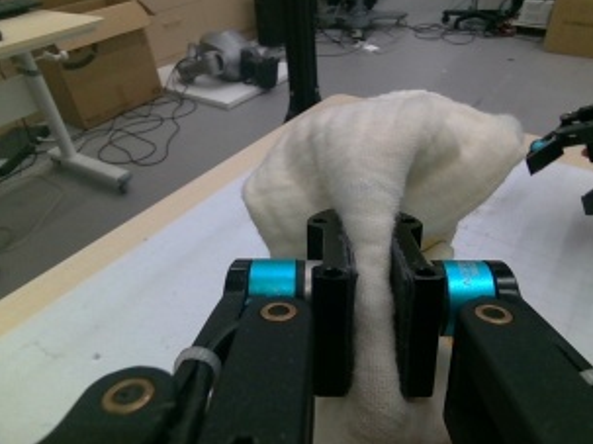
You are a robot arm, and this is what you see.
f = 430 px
From where the picture was taken, point (527, 51) is about 2.76 meters away.
Judging by eye, point (4, 253) is 1.49 meters from the camera.
Taking point (464, 79) as the reference, point (443, 36) is farther away by 0.69 meters.
The depth at point (415, 45) is 2.98 meters.
Point (404, 290) lies at roughly 0.08 meters from the camera.
In camera coordinates, point (22, 132) has a depth of 2.16 meters.
